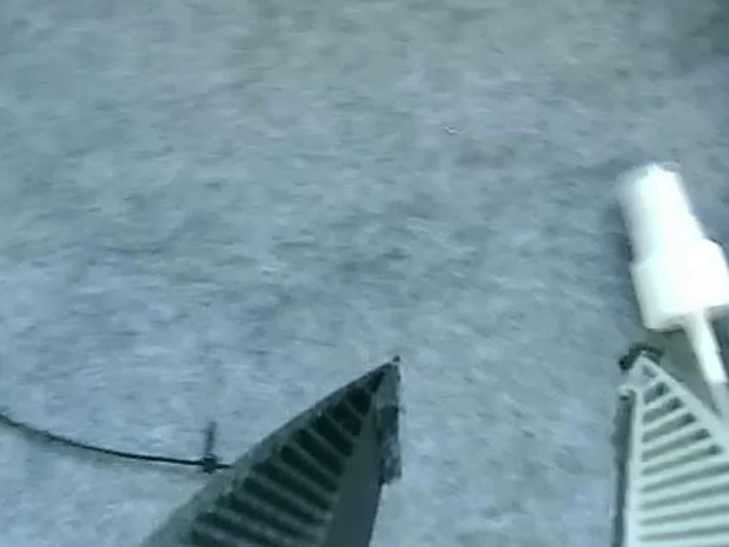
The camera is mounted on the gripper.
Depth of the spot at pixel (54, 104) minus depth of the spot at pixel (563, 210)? 0.045 metres
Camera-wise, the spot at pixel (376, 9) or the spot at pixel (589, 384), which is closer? the spot at pixel (589, 384)
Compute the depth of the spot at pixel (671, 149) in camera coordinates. 0.206 metres
